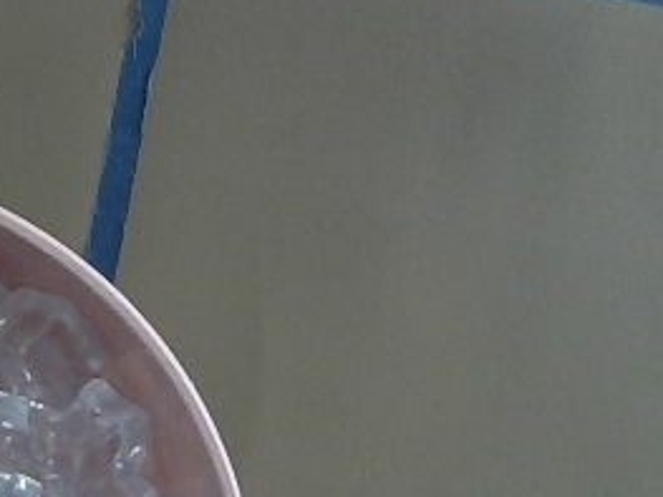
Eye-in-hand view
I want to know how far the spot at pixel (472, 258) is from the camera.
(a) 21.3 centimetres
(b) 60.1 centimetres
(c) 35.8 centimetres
(c)
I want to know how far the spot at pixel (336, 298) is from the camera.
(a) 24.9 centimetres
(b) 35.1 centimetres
(b)
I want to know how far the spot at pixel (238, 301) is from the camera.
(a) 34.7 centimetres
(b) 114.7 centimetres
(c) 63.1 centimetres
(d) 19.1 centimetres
(a)
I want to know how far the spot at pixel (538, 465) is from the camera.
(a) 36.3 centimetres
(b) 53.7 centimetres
(a)
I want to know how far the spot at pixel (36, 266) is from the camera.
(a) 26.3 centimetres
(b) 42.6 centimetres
(a)
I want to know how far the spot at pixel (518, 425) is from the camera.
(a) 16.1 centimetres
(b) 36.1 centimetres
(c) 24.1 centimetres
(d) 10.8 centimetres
(b)
